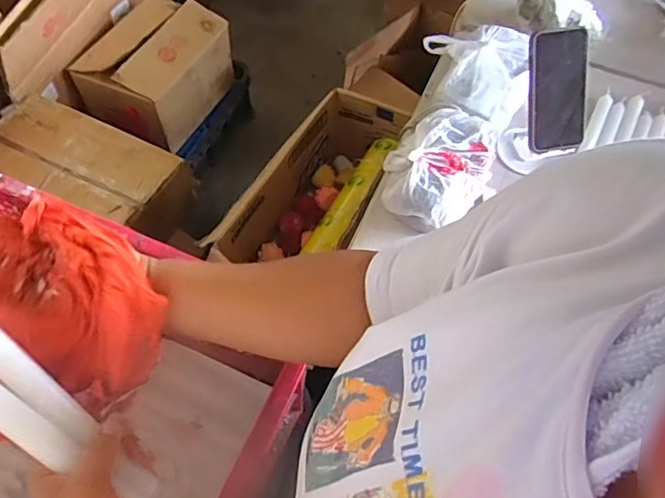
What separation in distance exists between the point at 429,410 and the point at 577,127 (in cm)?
62.7

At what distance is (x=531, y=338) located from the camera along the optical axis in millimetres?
222

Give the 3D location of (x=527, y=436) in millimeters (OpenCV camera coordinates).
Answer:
(72, 70, 201)

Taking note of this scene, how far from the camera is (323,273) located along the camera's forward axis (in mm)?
422

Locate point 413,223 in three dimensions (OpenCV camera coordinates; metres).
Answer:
(0.110, -0.035, 0.731)

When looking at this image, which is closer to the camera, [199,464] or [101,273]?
[101,273]

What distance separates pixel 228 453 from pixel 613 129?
0.76 metres

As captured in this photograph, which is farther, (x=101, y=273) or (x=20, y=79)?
(x=20, y=79)

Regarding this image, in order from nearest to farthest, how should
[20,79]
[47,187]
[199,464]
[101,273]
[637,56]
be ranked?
[101,273]
[199,464]
[637,56]
[47,187]
[20,79]

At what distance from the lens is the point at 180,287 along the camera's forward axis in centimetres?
42.5

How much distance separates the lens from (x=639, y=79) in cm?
91.2

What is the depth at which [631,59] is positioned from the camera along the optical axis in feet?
3.06

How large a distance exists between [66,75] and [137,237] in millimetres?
1069

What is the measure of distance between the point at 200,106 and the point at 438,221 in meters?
1.04

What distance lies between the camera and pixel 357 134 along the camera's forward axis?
47.54 inches

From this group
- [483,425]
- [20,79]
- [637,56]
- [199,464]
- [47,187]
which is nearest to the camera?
[483,425]

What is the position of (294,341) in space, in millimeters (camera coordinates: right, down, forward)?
(-30, 72, 425)

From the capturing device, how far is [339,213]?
42.22 inches

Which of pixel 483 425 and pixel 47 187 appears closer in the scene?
pixel 483 425

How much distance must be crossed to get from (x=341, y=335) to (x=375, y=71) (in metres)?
1.29

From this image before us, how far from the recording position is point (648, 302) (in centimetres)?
19.4

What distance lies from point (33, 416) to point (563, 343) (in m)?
0.35

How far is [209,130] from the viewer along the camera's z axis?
1.58 metres
